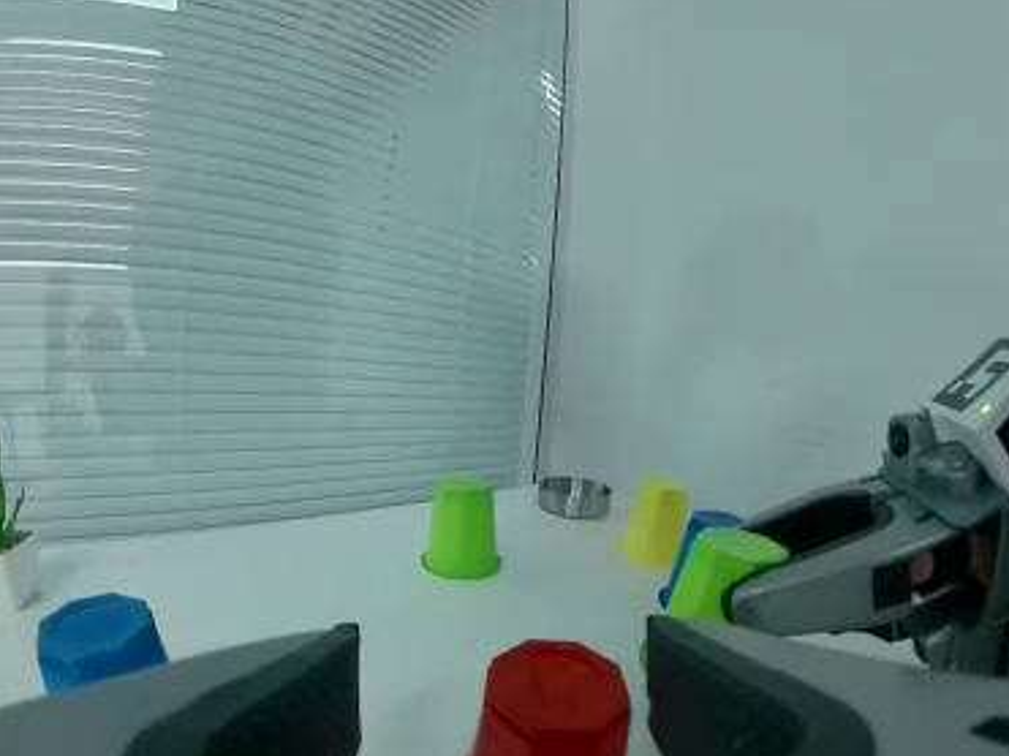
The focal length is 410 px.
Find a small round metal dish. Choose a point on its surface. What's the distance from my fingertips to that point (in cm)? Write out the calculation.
Where the fingertips would meet: pixel (525, 610), depth ≈ 11.0 cm
Small round metal dish: pixel (591, 496), depth ≈ 57.5 cm
Forward = object depth - fingertip depth = 57.5 - 11.0 = 46.5 cm
Right of the fingertips ≈ 12.7 cm
Down from the fingertips ≈ 5.4 cm
Total distance = √(forward² + right² + down²) = √(46.5² + 12.7² + 5.4²) = 48.5 cm
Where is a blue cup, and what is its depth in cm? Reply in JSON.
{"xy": [705, 515], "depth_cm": 30.4}
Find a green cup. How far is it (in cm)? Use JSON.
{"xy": [463, 531], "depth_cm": 34.7}
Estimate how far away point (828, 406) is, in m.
0.432
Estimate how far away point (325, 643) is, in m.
0.076
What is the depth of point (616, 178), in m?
0.632
